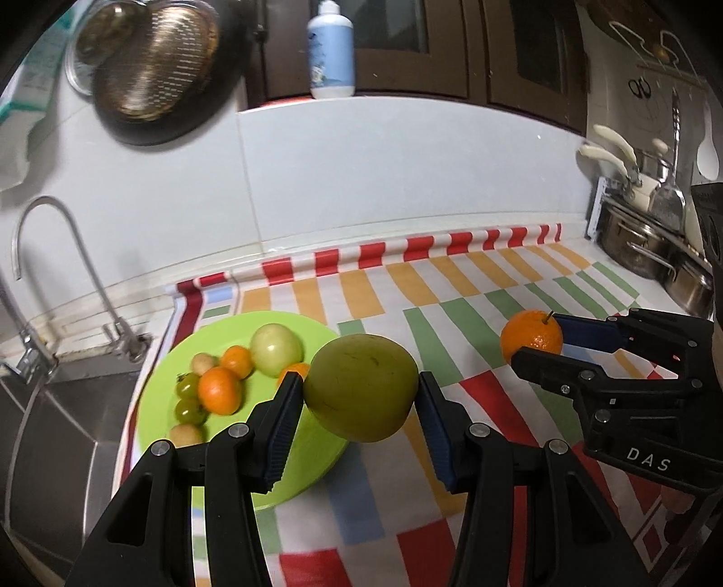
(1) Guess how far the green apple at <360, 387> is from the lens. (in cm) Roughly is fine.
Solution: 10
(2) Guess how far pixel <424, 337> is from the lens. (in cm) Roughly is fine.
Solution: 29
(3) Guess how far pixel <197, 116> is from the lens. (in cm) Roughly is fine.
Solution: 23
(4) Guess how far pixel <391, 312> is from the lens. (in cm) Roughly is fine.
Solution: 32
